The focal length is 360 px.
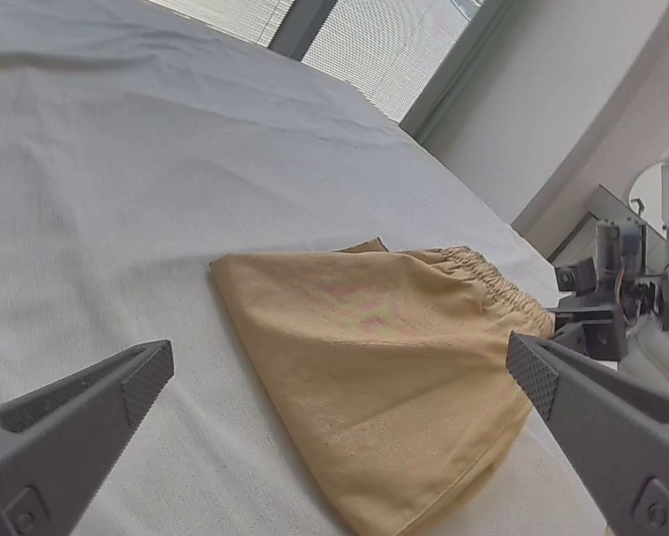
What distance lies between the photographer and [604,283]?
317 mm

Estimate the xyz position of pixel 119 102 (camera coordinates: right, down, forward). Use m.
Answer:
(-0.274, -0.192, 0.375)

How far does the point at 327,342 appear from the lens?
0.854 feet

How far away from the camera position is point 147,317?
0.243 metres

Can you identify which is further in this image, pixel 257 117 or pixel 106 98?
pixel 257 117

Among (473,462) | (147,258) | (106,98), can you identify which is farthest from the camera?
(106,98)

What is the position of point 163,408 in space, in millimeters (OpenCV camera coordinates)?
(-103, 91, 212)

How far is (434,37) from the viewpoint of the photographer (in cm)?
163.0

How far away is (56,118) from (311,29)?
1.231m

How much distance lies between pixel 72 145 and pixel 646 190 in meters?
2.866

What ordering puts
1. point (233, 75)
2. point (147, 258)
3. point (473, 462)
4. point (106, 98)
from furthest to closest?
point (233, 75) > point (106, 98) > point (147, 258) > point (473, 462)

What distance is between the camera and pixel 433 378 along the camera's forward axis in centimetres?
25.0

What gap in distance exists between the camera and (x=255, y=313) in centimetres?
27.7

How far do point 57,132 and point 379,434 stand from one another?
38.3 centimetres

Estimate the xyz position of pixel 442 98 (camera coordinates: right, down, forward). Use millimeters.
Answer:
(634, -947, 1860)

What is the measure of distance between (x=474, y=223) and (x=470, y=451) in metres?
0.749

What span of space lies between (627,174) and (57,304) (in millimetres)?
2848

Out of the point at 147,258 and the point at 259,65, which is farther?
the point at 259,65

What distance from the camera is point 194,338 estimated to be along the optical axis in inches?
10.15

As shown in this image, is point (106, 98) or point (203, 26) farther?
point (203, 26)

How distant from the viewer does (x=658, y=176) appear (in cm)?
183.6

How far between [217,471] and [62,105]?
381mm

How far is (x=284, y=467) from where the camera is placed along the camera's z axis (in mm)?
232
